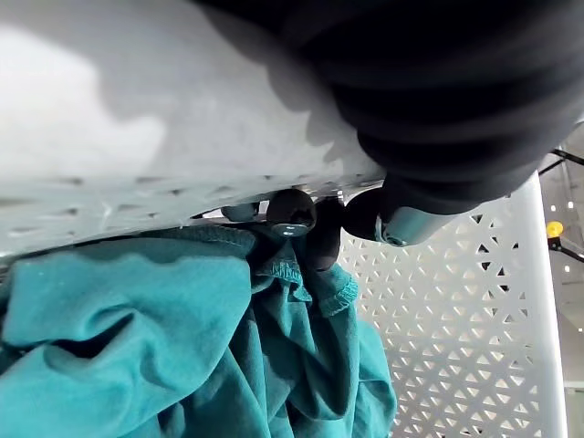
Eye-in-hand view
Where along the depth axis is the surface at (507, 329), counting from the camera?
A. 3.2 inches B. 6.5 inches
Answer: B.
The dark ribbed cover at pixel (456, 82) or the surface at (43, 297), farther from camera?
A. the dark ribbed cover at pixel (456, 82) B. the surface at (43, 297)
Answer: B.
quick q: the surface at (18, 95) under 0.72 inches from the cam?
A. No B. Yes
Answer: A.
